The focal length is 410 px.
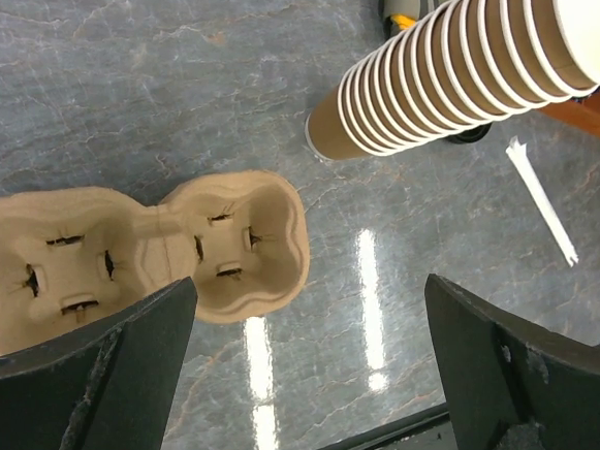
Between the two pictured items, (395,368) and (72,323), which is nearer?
(72,323)

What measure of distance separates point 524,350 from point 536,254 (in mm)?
638

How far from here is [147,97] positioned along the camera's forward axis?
0.375 metres

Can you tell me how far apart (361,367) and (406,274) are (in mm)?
127

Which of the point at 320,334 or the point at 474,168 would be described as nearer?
the point at 320,334

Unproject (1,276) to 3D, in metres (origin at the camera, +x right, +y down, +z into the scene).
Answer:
(-0.170, 0.029, 0.233)

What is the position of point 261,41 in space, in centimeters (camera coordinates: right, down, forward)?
(-4.0, -19.3, 43.0)

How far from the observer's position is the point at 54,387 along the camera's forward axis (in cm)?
6.9

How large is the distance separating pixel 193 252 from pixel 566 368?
0.786 ft

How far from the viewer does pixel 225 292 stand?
29.7 cm

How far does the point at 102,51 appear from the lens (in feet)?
1.183

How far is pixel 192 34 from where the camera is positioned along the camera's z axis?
0.398m

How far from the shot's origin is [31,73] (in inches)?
13.24

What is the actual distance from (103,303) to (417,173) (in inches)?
15.41

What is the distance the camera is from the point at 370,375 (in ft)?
1.536

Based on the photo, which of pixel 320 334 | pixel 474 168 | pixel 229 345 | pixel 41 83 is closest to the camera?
pixel 41 83

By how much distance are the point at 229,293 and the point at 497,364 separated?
228 mm

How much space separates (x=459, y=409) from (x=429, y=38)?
0.240m

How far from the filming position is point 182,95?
0.389 metres

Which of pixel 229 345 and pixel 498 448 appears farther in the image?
pixel 229 345

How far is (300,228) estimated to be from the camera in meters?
0.313

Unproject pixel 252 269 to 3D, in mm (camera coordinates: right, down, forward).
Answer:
(-39, 37, 334)

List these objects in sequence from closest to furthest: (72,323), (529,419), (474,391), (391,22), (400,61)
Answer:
(529,419)
(474,391)
(72,323)
(400,61)
(391,22)
